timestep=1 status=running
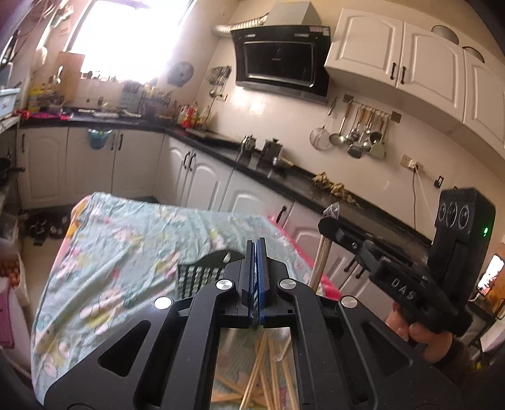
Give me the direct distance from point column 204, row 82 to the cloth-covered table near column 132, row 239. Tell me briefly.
Roughly 206.7 cm in a straight line.
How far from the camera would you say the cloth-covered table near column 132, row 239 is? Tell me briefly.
44.9 cm, roughly.
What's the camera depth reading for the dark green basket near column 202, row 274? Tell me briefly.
32.6 cm.
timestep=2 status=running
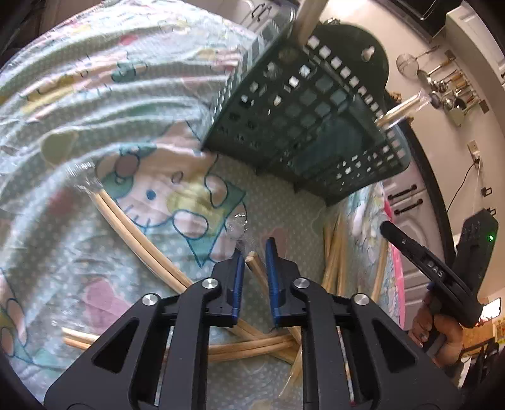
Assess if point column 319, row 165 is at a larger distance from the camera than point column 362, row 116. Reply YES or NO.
YES
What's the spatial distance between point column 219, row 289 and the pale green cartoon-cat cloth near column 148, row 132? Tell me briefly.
About 11.6 cm apart.
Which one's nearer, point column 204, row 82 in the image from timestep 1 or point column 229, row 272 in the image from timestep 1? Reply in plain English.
Point column 229, row 272 in the image from timestep 1, I think.
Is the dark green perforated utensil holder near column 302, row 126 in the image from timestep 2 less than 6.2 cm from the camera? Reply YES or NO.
NO
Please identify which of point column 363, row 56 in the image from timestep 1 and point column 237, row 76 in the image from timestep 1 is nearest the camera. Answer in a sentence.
Point column 363, row 56 in the image from timestep 1 is in front.
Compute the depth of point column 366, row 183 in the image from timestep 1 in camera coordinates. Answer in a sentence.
I'd say 112.9 cm.
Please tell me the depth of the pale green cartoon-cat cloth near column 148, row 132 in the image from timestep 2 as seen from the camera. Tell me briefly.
12.0 cm, roughly.
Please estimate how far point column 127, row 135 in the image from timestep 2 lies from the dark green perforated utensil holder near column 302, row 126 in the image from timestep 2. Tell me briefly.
12.4 cm or so.
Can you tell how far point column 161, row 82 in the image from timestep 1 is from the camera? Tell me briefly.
Close to 157.9 cm.
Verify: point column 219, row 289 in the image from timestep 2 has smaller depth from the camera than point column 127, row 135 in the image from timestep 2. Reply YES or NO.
YES
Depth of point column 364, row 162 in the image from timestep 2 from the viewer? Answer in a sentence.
The depth is 15.7 cm.
